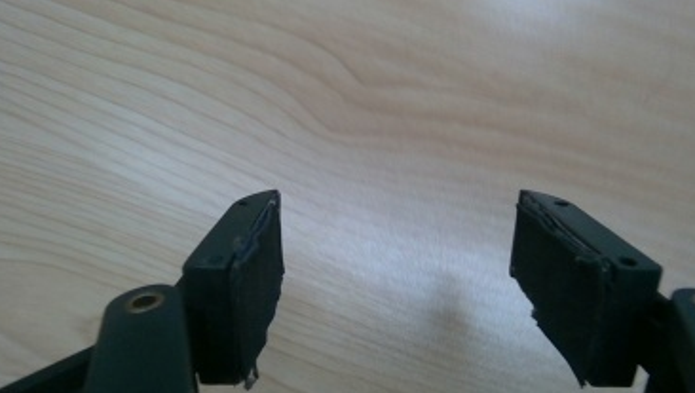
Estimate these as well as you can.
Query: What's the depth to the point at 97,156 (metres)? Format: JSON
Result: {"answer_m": 0.155}
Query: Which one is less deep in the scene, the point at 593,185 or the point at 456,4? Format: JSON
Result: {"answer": "point at 593,185"}
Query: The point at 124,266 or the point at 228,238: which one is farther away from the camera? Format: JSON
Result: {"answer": "point at 124,266"}
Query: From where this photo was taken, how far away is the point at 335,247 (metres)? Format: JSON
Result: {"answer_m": 0.141}
